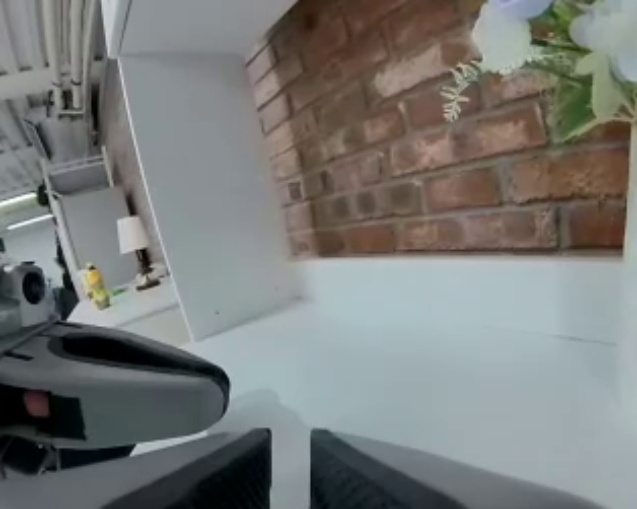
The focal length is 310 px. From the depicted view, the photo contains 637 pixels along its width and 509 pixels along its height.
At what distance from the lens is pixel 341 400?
0.269 meters

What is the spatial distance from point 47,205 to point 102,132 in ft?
3.511

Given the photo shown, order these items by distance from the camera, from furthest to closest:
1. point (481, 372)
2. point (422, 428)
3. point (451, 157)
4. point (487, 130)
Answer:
point (451, 157)
point (487, 130)
point (481, 372)
point (422, 428)

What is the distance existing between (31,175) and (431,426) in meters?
5.675

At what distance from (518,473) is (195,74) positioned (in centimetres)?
67.6

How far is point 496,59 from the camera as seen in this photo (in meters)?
0.150

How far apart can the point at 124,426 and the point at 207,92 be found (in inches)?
22.38

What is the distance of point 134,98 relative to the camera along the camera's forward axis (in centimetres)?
42.9

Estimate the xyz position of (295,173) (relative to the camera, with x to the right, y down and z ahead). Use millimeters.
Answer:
(-49, -178, 660)

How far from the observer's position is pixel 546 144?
0.307 m

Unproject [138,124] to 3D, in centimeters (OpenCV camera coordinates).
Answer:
(-28.8, -21.9, 43.5)

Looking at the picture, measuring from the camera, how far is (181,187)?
0.481 meters

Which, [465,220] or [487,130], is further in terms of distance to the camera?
[465,220]

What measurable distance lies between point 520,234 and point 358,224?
10.91 inches

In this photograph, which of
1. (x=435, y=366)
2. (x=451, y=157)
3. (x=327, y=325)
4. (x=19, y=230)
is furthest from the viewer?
(x=19, y=230)

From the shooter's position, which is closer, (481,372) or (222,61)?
(481,372)

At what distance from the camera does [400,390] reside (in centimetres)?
26.7

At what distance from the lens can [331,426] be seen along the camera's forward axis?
0.234 metres

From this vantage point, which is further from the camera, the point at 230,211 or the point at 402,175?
the point at 230,211

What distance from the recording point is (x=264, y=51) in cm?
61.4

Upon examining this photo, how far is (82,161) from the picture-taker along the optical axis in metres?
2.469

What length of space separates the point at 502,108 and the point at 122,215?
2626 millimetres

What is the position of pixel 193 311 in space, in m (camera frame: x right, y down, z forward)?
(-0.215, 0.097, 0.491)
